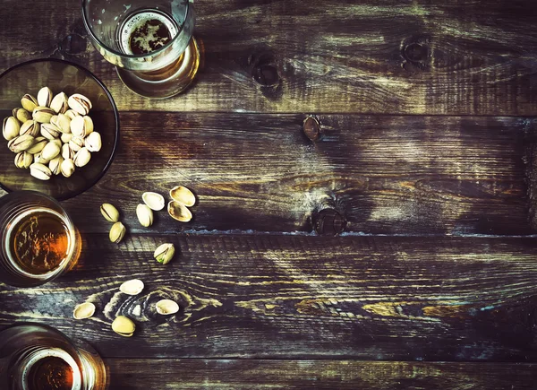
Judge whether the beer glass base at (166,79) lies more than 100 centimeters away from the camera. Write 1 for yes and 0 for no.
0
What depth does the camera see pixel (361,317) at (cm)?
About 77 centimeters
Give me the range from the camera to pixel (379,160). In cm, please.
About 77 centimeters
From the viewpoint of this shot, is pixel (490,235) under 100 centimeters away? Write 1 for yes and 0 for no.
1
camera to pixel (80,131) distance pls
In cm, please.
About 74 centimeters
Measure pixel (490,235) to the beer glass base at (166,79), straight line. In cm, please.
About 36 centimeters
